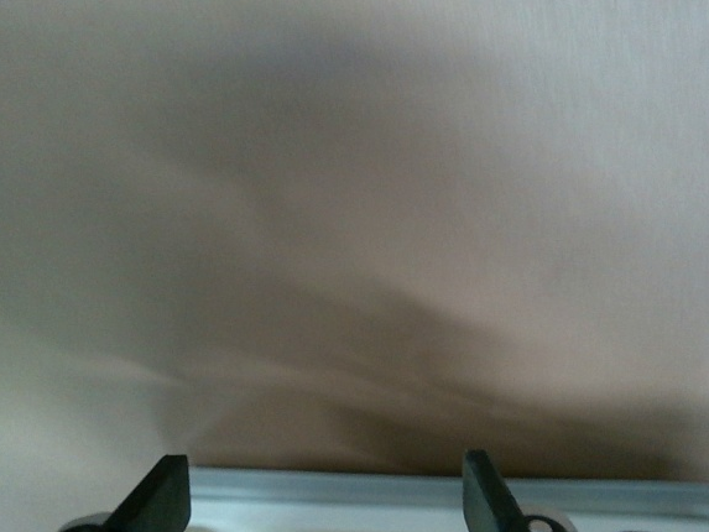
[INFO] the surface at (597, 382) depth (from camera): 177 millimetres
[INFO] the surface at (274, 390) depth (from camera): 204 millimetres
[INFO] the surface at (329, 291) depth (from camera): 177 millimetres
[INFO] the surface at (249, 253) depth (from camera): 175 millimetres
[INFO] the surface at (323, 183) depth (from camera): 158 millimetres
[INFO] the surface at (531, 92) depth (from camera): 137 millimetres
[INFO] the surface at (3, 225) depth from viewpoint: 186 millimetres
